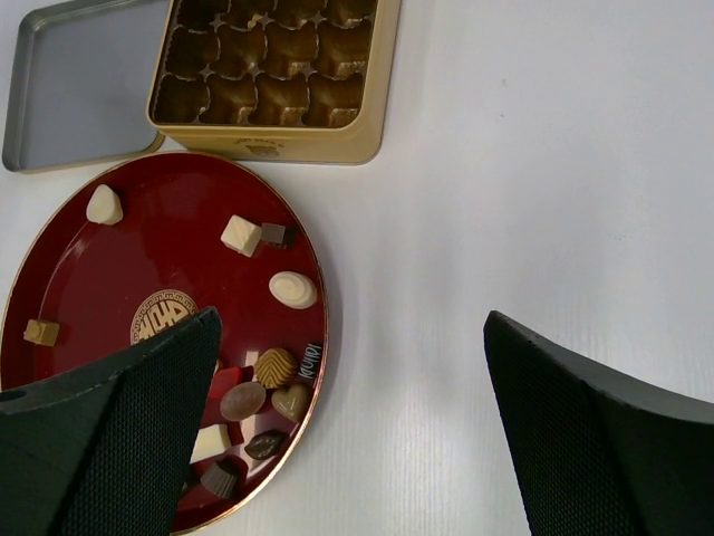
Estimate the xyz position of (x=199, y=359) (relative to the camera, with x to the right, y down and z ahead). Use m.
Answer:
(-0.047, 0.027, 0.130)

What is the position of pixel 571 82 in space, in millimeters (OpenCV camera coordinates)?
(159, -139, 324)

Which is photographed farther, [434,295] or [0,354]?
[0,354]

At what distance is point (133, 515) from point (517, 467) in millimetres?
96

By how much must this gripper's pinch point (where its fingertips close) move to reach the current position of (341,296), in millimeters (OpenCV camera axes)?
(-10, 4, 187)

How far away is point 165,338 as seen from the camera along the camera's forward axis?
0.112 metres

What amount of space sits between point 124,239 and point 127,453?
350 millimetres

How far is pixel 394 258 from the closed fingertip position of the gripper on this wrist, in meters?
0.187

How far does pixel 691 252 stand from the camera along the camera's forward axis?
0.285m

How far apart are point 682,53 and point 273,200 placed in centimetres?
31.7

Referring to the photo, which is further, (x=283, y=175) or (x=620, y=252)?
(x=283, y=175)

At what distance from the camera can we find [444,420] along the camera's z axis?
30.3 centimetres

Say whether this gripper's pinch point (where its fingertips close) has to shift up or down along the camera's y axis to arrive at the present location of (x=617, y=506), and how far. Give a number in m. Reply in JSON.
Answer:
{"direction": "down", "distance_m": 0.023}

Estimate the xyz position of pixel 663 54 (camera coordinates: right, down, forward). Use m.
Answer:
(0.219, -0.154, 0.312)

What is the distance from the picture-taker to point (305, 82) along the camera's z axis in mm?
337

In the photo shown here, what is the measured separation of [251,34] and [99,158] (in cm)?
19.1

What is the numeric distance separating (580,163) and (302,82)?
0.216 m

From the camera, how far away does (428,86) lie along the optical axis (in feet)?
1.152

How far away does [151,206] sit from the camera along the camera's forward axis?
392 mm

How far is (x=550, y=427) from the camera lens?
9.8cm

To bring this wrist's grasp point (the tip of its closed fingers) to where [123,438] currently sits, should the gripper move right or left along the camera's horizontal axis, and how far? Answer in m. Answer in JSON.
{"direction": "left", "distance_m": 0.045}

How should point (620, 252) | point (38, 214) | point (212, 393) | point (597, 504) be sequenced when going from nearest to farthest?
point (597, 504) < point (620, 252) < point (212, 393) < point (38, 214)

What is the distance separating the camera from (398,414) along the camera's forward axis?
0.310m

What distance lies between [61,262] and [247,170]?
0.211 meters

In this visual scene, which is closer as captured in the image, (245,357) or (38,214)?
(245,357)

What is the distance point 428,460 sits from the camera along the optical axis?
0.984 feet

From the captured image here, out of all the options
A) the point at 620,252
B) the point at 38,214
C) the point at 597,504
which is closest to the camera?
the point at 597,504
